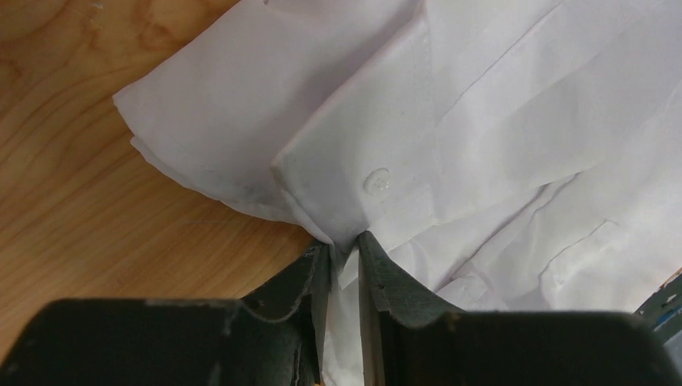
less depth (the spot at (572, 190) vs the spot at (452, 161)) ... The spot at (452, 161)
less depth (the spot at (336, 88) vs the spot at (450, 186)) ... The spot at (336, 88)
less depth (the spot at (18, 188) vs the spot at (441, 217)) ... The spot at (18, 188)
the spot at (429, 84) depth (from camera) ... 0.12 meters
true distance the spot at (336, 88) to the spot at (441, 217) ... 0.08 meters
